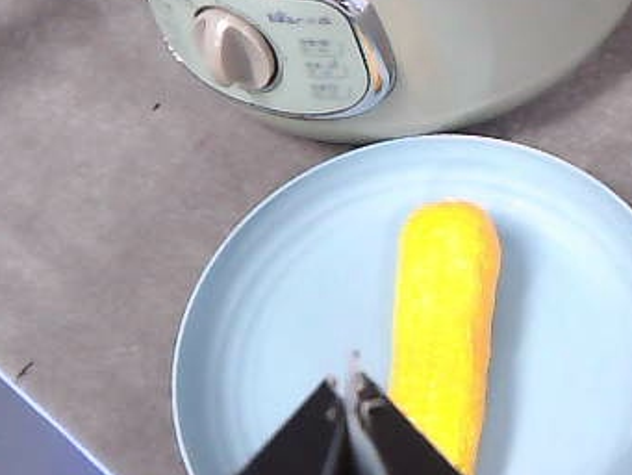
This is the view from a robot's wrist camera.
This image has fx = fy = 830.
estimated depth of point (308, 154): 0.418 m.
point (523, 197) distance to camera: 0.361 m.
viewer distance to point (23, 232): 0.435 m.
point (278, 54) depth estimate: 0.345 m.
estimated depth of point (404, 307): 0.322 m.
